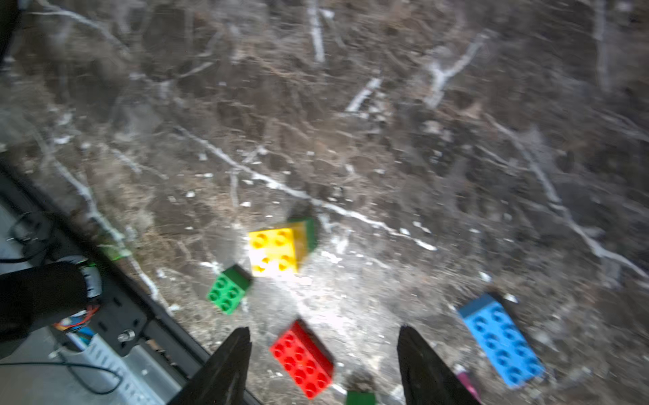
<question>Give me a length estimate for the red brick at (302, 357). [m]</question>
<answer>Around 0.064 m, longest side.</answer>
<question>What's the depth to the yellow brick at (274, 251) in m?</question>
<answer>It's 0.187 m away.</answer>
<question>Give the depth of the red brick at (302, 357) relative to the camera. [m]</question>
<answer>It's about 0.230 m away.</answer>
